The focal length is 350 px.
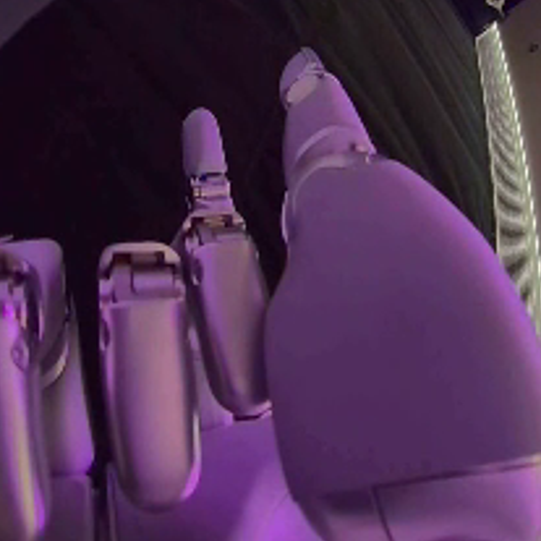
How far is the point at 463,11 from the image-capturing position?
2.430 meters

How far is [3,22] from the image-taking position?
217 mm

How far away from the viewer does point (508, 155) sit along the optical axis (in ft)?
5.655

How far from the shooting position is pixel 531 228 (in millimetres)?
1421

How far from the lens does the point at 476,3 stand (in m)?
2.344

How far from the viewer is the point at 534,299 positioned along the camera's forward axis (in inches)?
50.03

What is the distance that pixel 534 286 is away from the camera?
1293 millimetres

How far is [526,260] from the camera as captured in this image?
138.0 cm
